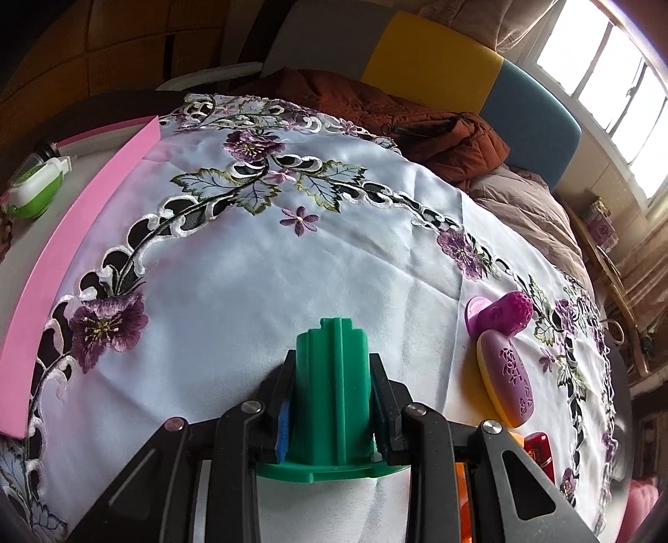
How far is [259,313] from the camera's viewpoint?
0.429 ft

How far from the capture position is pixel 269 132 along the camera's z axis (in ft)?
0.799

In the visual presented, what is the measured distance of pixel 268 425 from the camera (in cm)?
7.3

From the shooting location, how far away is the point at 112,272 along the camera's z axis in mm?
116

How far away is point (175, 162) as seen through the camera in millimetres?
176

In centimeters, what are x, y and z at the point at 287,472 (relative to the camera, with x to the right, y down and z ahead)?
(-1.5, 6.1, 7.1)

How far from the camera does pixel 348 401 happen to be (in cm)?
8.6

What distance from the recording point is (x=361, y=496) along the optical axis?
0.094 m

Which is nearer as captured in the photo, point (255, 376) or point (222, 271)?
point (255, 376)

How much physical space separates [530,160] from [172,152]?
3.077 ft

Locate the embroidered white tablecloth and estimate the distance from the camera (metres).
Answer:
(259, 276), 0.142 metres

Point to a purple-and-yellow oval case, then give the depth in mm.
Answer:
[507, 380], 131 mm

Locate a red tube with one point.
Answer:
[539, 455]

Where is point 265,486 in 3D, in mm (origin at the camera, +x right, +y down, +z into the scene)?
(-29, 85, 86)

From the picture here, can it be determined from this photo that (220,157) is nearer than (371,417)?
No

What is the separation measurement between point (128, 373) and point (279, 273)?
0.101 metres

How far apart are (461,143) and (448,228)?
364mm

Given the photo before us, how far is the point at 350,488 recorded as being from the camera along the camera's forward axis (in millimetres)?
95

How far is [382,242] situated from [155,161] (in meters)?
0.219

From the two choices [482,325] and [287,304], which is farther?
[482,325]
